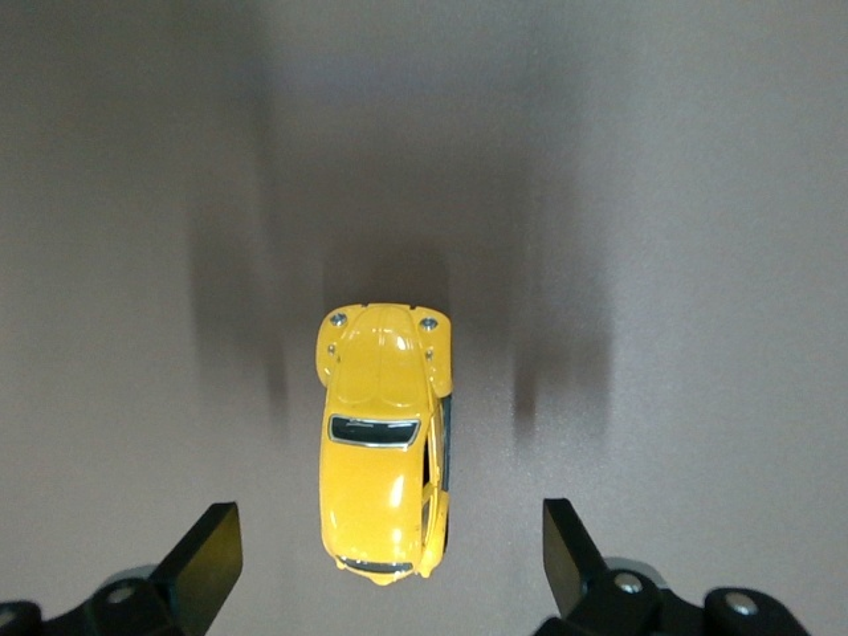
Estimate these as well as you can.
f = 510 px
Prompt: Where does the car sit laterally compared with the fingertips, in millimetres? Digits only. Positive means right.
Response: -2

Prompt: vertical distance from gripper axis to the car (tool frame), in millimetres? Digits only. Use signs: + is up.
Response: 29

